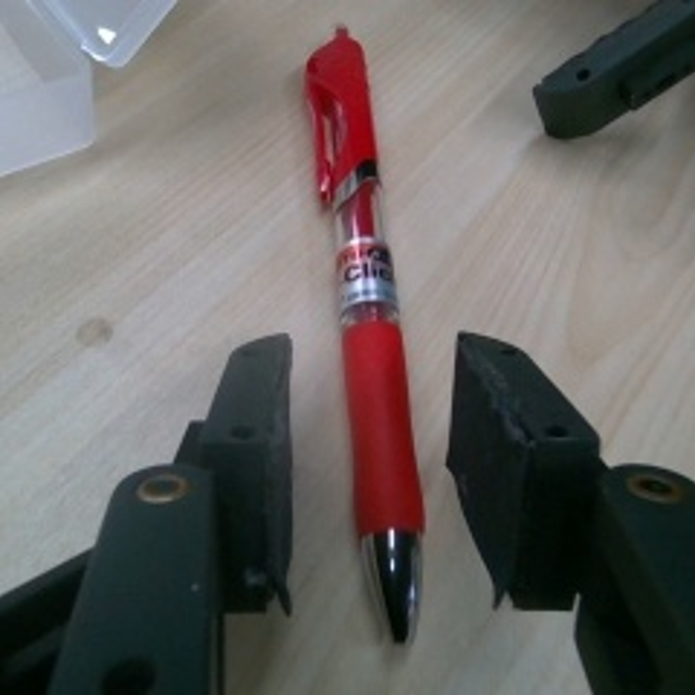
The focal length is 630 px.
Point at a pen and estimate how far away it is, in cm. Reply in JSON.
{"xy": [386, 493], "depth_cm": 10.4}
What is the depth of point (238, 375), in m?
0.084
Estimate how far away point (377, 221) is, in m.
0.133
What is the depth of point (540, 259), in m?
0.148
